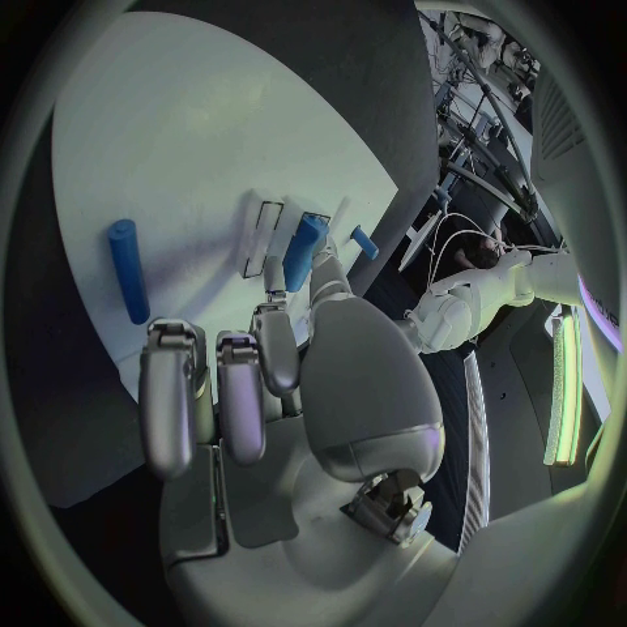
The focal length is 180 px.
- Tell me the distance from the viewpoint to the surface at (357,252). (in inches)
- 12.7 inches
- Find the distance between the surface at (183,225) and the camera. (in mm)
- 82 millimetres
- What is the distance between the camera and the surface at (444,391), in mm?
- 1526 millimetres
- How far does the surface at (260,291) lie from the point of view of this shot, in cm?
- 18.7 centimetres
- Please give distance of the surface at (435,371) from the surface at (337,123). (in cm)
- 213.9 centimetres
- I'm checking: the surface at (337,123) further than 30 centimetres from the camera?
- nope
